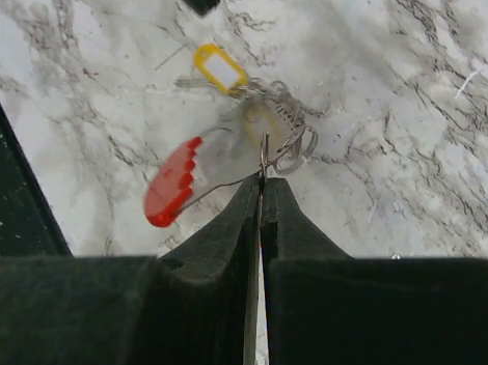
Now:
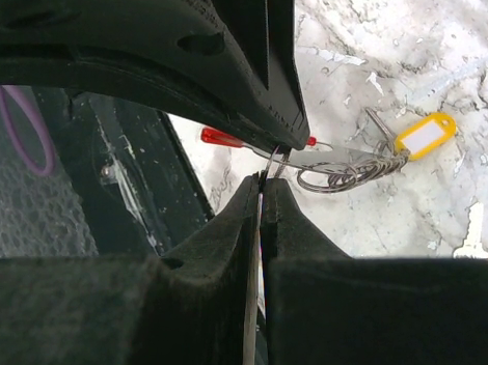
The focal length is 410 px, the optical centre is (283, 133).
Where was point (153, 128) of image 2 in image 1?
[15, 194]
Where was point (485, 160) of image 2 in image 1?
[398, 207]
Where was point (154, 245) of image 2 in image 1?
hidden
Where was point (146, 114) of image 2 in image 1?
[8, 178]
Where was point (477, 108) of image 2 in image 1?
[384, 151]
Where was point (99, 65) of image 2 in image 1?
moved
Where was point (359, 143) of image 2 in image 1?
hidden
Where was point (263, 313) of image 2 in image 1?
on the gripper
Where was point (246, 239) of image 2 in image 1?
on the gripper
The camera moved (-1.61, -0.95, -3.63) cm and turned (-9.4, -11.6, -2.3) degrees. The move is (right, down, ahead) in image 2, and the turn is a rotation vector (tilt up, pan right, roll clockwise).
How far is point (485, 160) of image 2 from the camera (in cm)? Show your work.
Same point in image 1: (398, 207)
Lens distortion: small
Without the rotation = (398, 207) rotated by (9.4, 11.6, 2.3) degrees = (489, 148)
Parallax in y = 148 − 160 = -12 px
Pixels from centre = 148 − 133 = 15 px
Depth = (focal length × move down − pixels from centre × move ahead) ÷ parallax = (410 × (-0.95) − 15 × (-3.63)) ÷ (-12) = (-389.5 − (-54.45)) ÷ (-12) = -335.05 ÷ (-12) = 27.9 cm
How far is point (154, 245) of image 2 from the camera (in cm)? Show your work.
Same point in image 1: hidden, so can't triangulate
Depth by eye ≈ 37.8 cm
